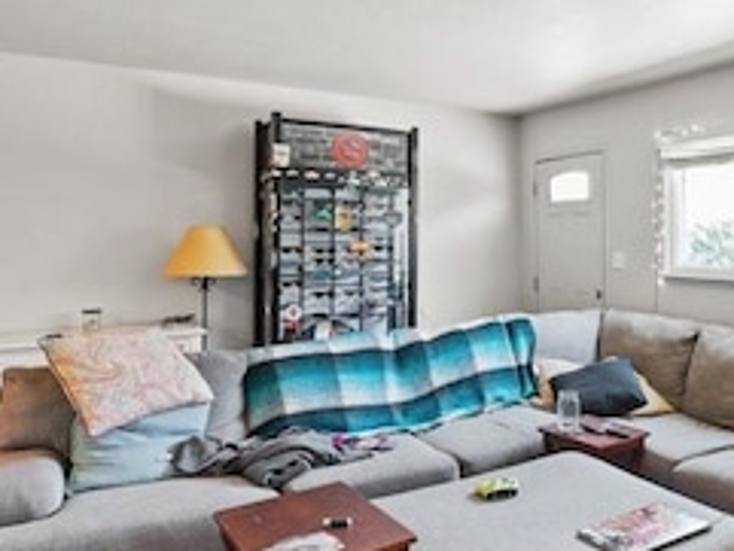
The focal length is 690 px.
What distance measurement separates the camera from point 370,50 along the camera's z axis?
3937 millimetres

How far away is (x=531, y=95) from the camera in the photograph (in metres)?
4.80

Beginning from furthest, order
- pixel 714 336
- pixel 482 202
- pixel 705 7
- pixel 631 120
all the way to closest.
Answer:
pixel 482 202, pixel 631 120, pixel 714 336, pixel 705 7

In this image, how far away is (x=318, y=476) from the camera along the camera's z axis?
9.84 ft

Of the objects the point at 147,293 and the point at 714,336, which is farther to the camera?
the point at 147,293

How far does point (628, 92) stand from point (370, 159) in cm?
184

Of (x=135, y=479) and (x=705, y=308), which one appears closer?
(x=135, y=479)

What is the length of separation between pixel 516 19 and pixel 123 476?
2466 millimetres

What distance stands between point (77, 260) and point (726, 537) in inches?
160

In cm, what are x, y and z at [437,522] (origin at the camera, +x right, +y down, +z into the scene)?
(25, 77, 226)

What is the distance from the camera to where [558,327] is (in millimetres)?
4248

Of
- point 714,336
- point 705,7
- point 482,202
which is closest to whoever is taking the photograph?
point 705,7

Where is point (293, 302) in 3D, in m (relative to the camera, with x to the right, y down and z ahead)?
(-0.36, 0.17, 4.86)

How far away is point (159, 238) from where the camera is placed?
4992mm

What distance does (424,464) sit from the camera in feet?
10.1

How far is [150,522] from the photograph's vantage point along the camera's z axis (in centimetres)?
272

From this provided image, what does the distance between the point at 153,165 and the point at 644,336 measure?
126 inches

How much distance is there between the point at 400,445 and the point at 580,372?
1.06 metres

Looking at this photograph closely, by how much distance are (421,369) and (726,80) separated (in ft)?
7.87

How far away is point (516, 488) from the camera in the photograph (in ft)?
7.92

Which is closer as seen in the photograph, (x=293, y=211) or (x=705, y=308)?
(x=705, y=308)

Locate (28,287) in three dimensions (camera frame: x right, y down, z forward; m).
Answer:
(-1.72, 0.05, 4.82)

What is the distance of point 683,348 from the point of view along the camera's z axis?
11.7 feet
